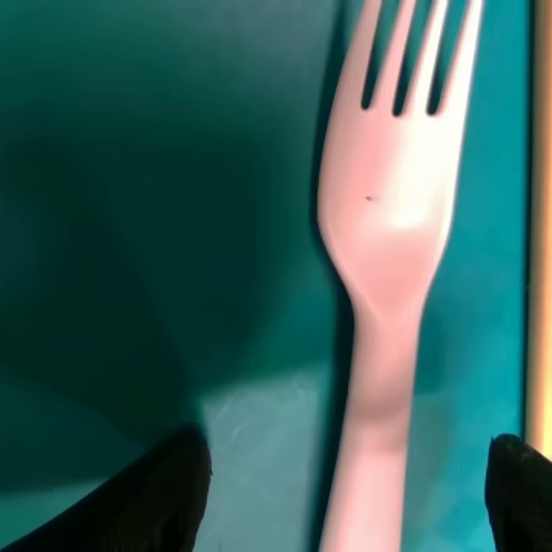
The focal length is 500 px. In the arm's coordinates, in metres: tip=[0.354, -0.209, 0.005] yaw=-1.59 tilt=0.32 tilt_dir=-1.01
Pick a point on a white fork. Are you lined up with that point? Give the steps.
White fork: at (390, 158)
Where the gripper would land: (334, 433)
Error right in the picture ≈ 0.009 m
Error up in the picture ≈ 0.054 m
Picture right, in the arm's axes = (cos(yaw), sin(yaw)) = (cos(-1.59), sin(-1.59)) = (-0.019, -1.000)
Picture up, in the arm's axes = (-sin(yaw), cos(yaw)) = (1.000, -0.019)
Move = error right × picture right + error up × picture up = 0.009 × (-0.019, -1.000) + 0.054 × (1.000, -0.019) = (0.054, -0.010) m
New position = tip + move = (0.354, -0.209) + (0.054, -0.010) = (0.408, -0.219) m
Length of the move = √(0.054² + (-0.010)²) = 0.055 m
Lined up (within 0.02 m)? 0.055 ≥ 0.02, so no
